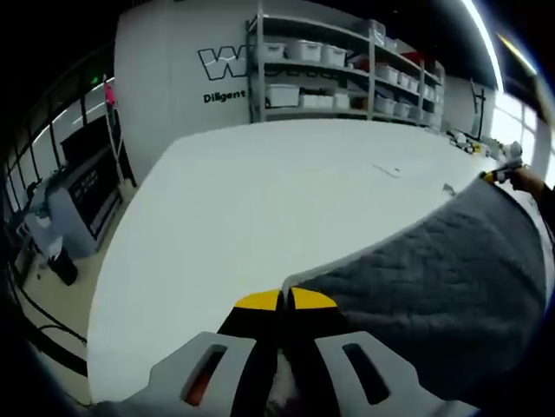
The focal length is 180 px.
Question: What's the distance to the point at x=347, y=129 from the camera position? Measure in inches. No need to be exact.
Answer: roughly 24 inches

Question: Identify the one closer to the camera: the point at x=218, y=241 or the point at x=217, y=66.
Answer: the point at x=218, y=241

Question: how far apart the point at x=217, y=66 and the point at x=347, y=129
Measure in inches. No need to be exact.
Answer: roughly 81 inches

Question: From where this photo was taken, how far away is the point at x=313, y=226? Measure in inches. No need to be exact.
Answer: roughly 7 inches

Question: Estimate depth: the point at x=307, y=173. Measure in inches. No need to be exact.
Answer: roughly 11 inches

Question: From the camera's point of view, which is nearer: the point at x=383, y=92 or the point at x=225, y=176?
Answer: the point at x=225, y=176

